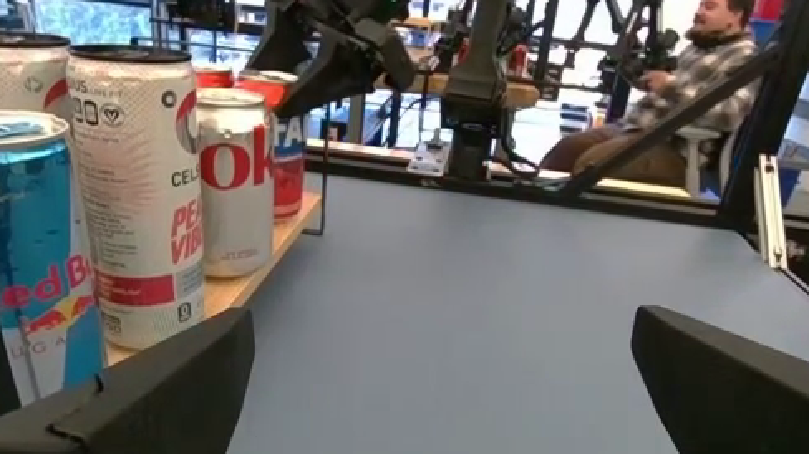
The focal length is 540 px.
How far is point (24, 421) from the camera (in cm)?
6.1
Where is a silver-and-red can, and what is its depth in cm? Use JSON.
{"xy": [232, 123], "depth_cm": 33.1}
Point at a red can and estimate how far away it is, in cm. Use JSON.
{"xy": [217, 75], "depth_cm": 42.6}
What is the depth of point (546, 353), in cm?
42.1
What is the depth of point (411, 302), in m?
0.47
